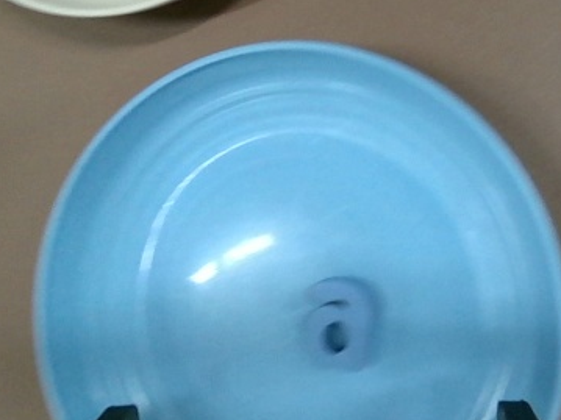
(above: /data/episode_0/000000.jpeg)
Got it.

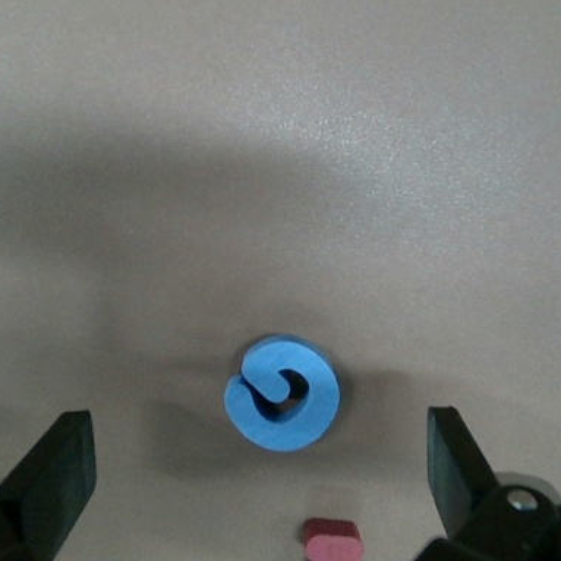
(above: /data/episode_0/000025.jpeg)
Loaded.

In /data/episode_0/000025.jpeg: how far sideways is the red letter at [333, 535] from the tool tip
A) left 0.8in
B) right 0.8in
B
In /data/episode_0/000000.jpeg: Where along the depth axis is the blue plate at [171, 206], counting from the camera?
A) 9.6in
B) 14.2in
A
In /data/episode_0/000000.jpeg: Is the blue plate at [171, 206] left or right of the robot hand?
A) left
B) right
A
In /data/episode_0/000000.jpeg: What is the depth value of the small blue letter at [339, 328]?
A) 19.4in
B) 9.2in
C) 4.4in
B
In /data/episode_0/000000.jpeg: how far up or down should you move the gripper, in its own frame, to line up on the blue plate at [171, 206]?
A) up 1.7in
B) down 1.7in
A
